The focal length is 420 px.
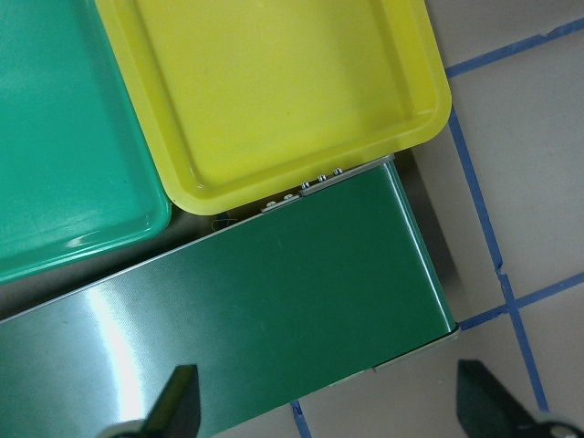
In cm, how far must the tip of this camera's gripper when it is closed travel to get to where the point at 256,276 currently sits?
18.0

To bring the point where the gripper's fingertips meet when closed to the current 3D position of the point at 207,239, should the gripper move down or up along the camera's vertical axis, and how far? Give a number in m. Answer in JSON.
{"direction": "up", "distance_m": 0.042}

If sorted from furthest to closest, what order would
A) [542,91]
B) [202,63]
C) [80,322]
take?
[542,91], [202,63], [80,322]

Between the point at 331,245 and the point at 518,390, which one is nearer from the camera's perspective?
the point at 331,245

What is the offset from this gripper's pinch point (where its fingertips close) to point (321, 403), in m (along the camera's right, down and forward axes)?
(0.016, 0.125, 0.259)

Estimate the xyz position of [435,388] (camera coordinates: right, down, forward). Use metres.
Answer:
(0.143, 0.171, 0.428)

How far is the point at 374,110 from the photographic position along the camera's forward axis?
397 millimetres

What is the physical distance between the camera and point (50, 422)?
331 millimetres

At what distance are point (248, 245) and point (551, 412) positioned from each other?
0.372m

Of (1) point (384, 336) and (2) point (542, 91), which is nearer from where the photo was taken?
(1) point (384, 336)

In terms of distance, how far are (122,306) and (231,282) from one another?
0.280 feet

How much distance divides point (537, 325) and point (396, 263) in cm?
20.3

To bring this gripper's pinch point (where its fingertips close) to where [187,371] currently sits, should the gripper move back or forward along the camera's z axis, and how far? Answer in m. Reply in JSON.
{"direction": "back", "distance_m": 0.022}

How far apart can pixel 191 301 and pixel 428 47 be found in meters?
0.294

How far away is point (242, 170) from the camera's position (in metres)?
0.393

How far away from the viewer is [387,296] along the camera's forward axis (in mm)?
343

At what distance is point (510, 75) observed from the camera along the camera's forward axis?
406mm

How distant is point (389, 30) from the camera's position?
0.391 metres

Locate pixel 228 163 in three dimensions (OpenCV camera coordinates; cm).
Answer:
(-6.0, -5.1, 39.2)

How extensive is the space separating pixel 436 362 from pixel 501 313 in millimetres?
82

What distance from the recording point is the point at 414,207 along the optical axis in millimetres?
410

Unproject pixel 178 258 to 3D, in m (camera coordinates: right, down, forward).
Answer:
(-0.090, 0.031, 0.329)

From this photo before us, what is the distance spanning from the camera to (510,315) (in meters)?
0.428

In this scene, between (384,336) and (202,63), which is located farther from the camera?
(202,63)

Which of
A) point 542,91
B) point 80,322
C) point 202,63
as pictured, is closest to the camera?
point 80,322

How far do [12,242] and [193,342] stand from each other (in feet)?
0.649

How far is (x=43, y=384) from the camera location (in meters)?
0.328
